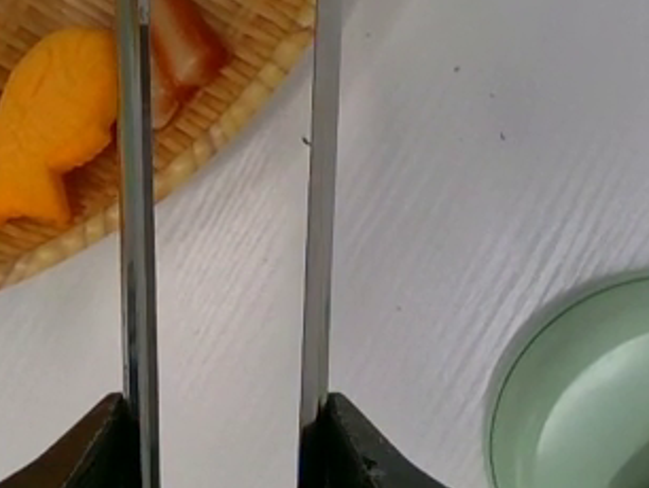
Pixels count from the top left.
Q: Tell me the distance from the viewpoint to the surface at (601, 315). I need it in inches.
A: 9.9 inches
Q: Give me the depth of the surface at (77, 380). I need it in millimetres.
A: 277 millimetres
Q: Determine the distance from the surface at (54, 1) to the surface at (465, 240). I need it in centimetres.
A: 14.6 centimetres
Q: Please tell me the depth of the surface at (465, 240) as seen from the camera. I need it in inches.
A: 10.3 inches
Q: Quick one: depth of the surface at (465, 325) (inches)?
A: 10.5 inches
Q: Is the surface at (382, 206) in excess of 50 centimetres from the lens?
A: no
